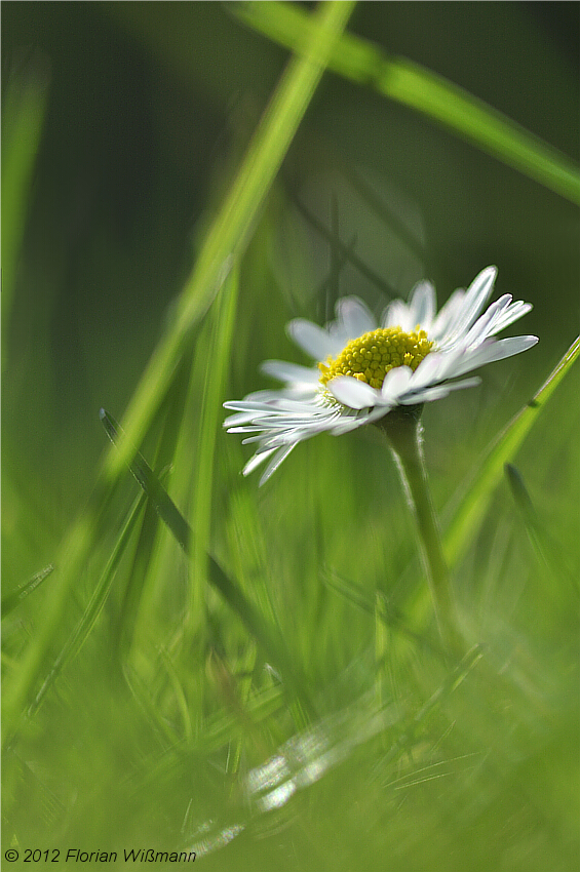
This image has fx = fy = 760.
| sensor-to-green flower stem at (423, 514) distance | 0.048 m |
| Distance (the green flower stem at (423, 514), the yellow pollen disc at (377, 355)) | 0.015 m |
| viewer distance to the flower head | 0.058 m |
| spatial distance the curved grass blade at (214, 565) to pixel (153, 506) | 0.005 m |
